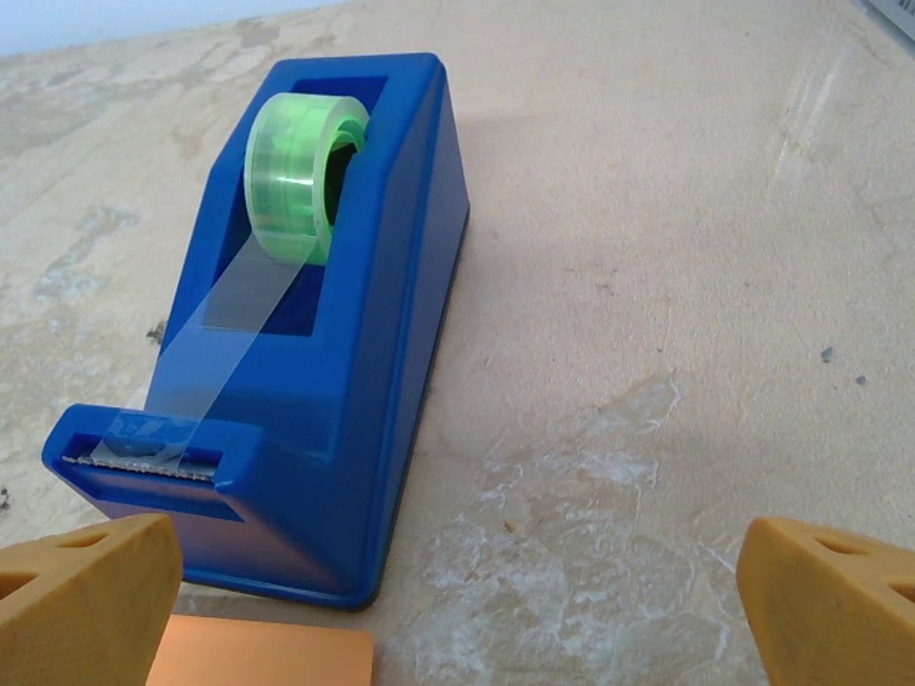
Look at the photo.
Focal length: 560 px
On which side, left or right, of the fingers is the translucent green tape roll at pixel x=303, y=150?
left
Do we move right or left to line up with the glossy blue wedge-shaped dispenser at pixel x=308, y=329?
left
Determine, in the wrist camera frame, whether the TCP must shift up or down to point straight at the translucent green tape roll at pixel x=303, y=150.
up
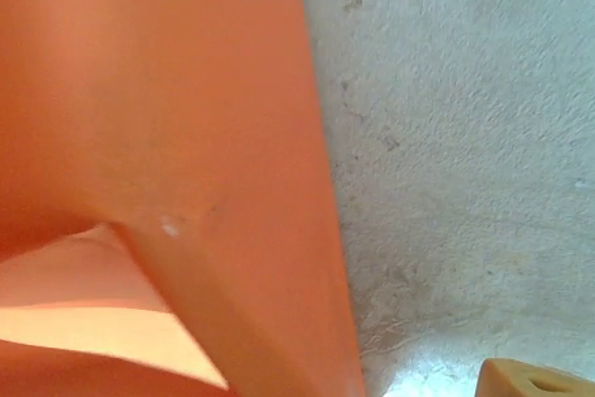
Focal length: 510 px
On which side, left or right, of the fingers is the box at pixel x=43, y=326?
left
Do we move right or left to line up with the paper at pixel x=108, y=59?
left
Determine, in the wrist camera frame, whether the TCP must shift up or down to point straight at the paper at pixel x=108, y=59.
up
